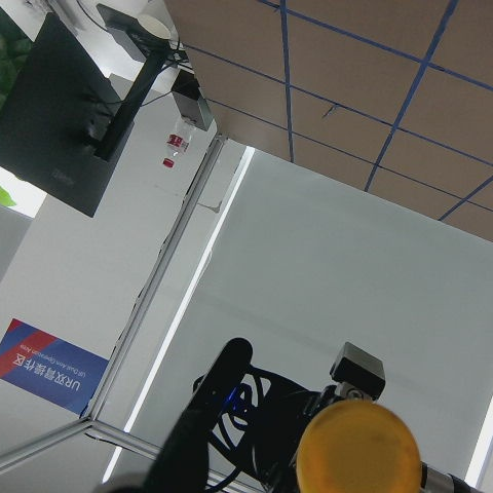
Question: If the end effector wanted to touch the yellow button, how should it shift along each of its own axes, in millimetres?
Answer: 1 mm right, 4 mm down and 10 mm back

